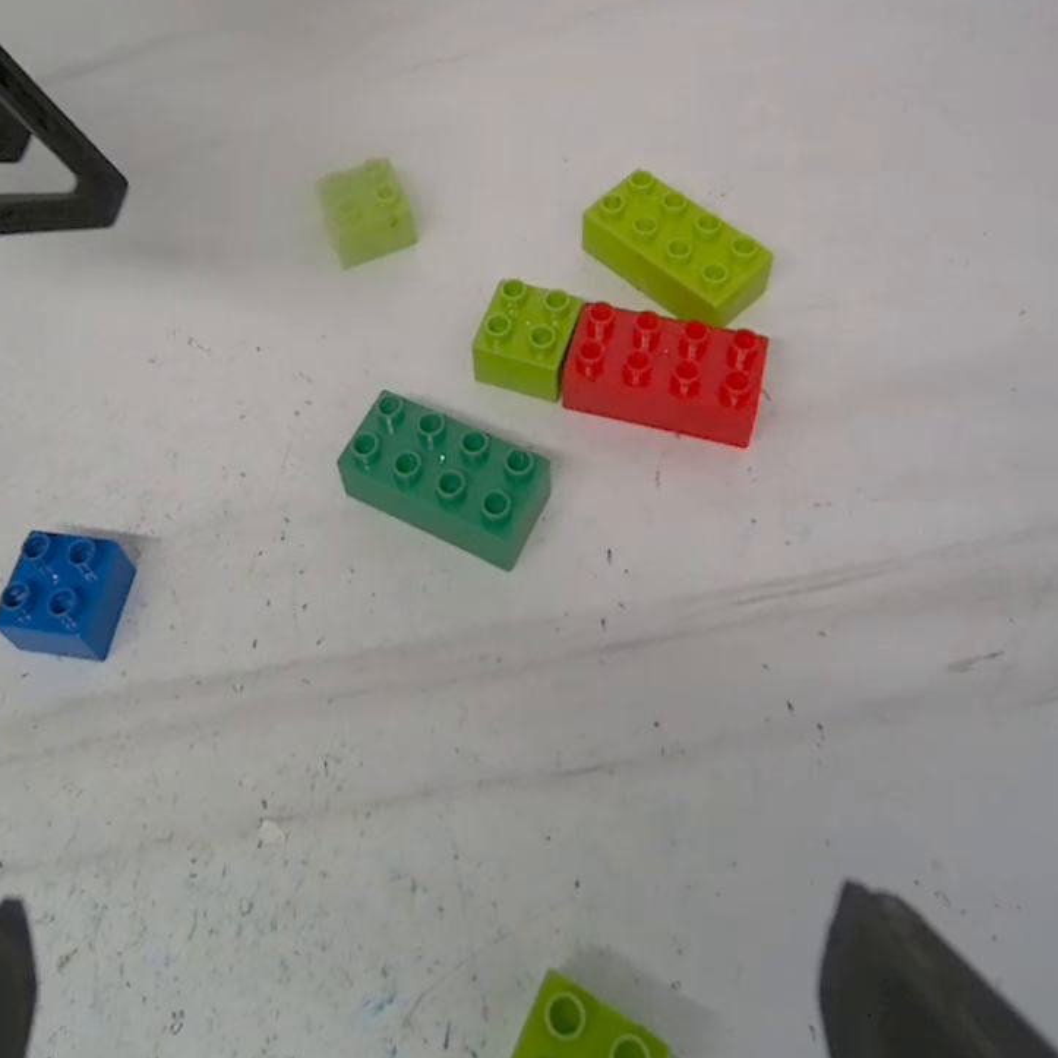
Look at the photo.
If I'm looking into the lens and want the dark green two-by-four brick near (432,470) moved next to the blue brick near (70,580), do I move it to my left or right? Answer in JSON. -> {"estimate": "right"}
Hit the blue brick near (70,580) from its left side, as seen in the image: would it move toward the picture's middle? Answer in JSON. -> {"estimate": "yes"}
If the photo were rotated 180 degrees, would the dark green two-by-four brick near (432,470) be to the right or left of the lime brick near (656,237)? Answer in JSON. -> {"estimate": "right"}
